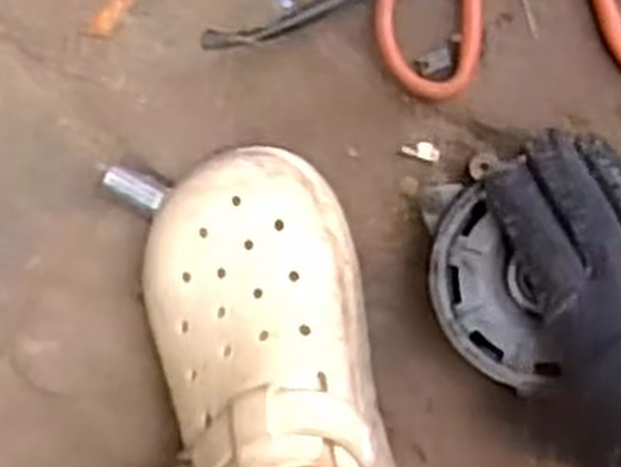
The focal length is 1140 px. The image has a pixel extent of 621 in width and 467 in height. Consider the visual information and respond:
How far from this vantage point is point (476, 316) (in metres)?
0.516

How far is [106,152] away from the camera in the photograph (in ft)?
1.975

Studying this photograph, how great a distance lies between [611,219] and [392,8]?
15.8cm

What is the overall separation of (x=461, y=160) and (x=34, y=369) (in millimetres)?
248

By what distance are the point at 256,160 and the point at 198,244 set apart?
48 millimetres

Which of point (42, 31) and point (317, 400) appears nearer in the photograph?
point (317, 400)

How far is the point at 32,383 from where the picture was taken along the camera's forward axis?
61.0cm

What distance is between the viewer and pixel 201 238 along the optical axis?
1.775 feet

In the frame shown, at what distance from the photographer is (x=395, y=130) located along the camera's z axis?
1.892 feet

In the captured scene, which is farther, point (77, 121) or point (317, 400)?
point (77, 121)

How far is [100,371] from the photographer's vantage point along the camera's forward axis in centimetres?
60.6

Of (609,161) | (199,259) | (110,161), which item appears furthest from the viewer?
(110,161)

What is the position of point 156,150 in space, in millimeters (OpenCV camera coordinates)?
(-80, -43, 598)

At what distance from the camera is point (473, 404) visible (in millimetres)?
573

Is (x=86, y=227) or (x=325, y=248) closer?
(x=325, y=248)

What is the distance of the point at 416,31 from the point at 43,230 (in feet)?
0.728

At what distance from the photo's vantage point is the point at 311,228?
1.777 ft

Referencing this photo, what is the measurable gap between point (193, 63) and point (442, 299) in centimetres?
18.6

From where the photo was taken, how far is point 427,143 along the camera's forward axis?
0.572 meters

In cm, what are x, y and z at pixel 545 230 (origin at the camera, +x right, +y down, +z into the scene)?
(9.9, -0.1, 47.8)

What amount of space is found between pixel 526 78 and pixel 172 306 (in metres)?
0.207

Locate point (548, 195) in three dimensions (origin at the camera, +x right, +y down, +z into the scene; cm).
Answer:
(10.2, -1.6, 48.6)

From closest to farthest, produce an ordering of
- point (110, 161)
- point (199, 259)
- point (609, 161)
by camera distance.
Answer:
point (609, 161), point (199, 259), point (110, 161)
